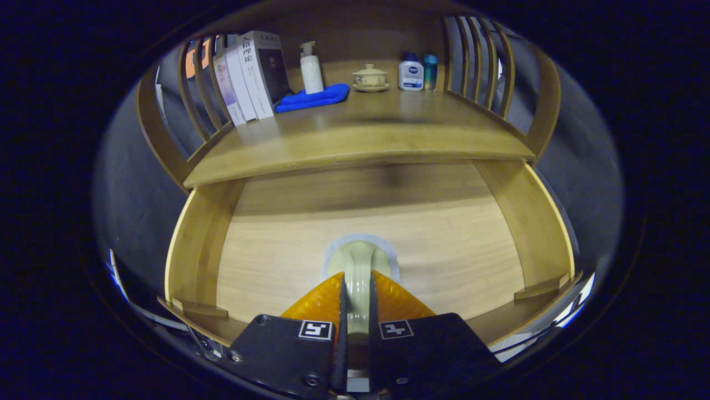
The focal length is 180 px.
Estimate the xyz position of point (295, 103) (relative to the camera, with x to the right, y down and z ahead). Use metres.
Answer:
(-0.123, -0.220, 0.273)

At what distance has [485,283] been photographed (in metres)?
0.17

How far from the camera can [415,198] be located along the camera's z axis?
0.892ft

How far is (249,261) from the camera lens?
0.21 metres

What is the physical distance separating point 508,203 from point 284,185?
397 mm

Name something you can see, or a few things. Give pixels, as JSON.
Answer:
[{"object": "pulled-open wooden drawer", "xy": [205, 249]}, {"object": "pale cream ceramic spoon", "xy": [358, 271]}]

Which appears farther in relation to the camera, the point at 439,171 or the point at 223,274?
the point at 439,171

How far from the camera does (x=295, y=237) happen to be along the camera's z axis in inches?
9.31

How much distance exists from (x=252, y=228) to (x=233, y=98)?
0.30m

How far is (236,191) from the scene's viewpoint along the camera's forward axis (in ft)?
0.92

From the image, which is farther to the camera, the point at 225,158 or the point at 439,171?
the point at 439,171

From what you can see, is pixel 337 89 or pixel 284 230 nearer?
pixel 284 230

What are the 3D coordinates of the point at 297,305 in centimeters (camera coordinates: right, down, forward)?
(-3.9, 7.3, 8.8)

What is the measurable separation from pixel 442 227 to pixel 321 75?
445 millimetres

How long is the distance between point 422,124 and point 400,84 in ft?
0.87

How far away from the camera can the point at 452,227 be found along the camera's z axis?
23.3 centimetres

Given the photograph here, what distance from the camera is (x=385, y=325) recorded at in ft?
0.21

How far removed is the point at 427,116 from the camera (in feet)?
0.72
